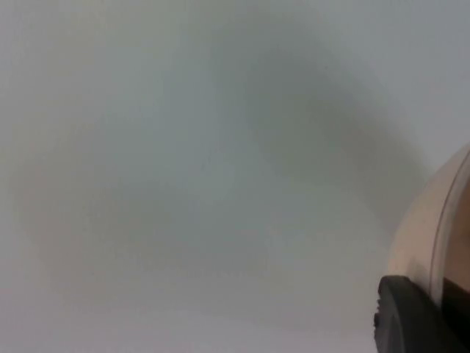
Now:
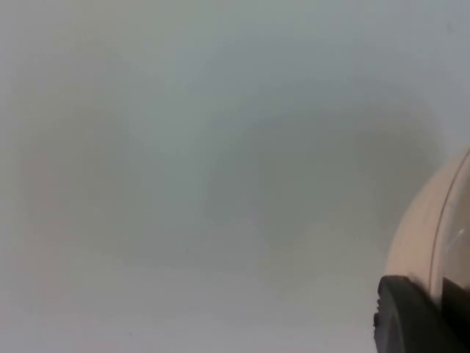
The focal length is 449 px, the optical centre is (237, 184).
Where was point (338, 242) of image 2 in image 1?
[133, 214]
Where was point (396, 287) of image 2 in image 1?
on the gripper
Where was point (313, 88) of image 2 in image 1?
[55, 79]
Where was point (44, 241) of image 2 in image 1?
out of view
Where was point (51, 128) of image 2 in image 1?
out of view
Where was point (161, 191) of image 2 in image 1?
out of view
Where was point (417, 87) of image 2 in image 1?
[157, 34]
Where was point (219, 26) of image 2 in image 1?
out of view
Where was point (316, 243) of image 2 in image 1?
[112, 224]
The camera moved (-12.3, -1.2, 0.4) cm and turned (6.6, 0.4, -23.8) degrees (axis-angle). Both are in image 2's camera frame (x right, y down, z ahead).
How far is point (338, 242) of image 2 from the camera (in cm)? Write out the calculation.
Match in image 1: (133, 214)
Lens distortion: small
Corrected for the turn = (133, 214) rotated by (-6.6, -0.4, 23.8) degrees = (115, 219)
Parallax in x = 115 - 338 = -223 px
Pixels from centre = 115 - 237 = -122 px
Depth = (focal length · move right - pixels from centre · move ahead) / parallax = (449 · (-12.3) - (-122) · 0.4) / (-223) = (-5522.7 - (-48.8)) / (-223) = -5473.9 / (-223) = 24.5 cm
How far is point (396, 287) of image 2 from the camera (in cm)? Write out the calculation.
Match in image 1: it moves with the camera, so can't triangulate
Depth by eye ≈ 10.9 cm
